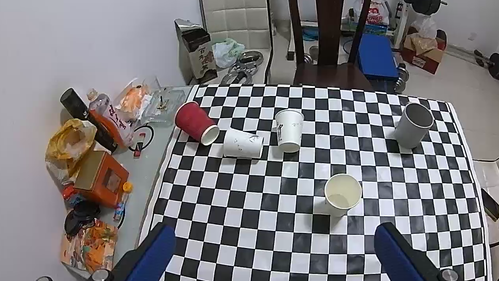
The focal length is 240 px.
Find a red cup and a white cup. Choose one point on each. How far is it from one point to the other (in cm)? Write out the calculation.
Red cup: pixel (191, 120), depth ≈ 61.5 cm
White cup: pixel (290, 120), depth ≈ 59.7 cm
Offset across the image ≈ 25.9 cm
Depth offset = 61.5 - 59.7 = 1.8 cm
Straight-line distance = √(offset across the image² + depth offset²) = √(25.9² + 1.8²) = 26.0 cm
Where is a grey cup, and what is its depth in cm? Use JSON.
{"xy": [416, 120], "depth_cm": 58.1}
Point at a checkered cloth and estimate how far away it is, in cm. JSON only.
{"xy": [263, 271], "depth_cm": 46.9}
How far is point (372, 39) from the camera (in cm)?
168.3
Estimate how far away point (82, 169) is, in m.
0.493
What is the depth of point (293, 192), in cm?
56.3
